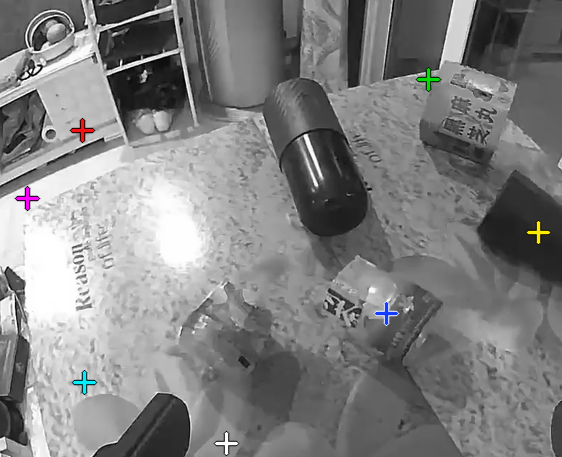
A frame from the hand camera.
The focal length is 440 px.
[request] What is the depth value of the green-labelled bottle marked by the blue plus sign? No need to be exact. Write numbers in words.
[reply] Thirty-one centimetres.
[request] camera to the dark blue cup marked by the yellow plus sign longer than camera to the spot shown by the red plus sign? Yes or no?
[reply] No.
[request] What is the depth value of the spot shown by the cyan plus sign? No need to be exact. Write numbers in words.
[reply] Thirty-six centimetres.
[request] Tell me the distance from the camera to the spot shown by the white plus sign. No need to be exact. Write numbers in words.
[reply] Thirty-one centimetres.
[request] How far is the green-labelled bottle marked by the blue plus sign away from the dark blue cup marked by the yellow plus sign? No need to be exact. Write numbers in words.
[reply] Seventeen centimetres.
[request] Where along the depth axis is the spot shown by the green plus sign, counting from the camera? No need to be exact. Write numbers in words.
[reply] Sixty centimetres.
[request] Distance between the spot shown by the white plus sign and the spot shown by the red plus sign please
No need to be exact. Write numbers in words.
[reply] One hundred sixty-eight centimetres.
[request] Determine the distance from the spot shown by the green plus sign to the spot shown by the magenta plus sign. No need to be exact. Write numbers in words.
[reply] One hundred sixty-six centimetres.
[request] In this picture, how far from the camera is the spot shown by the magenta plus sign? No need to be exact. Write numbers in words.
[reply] One hundred sixty-three centimetres.
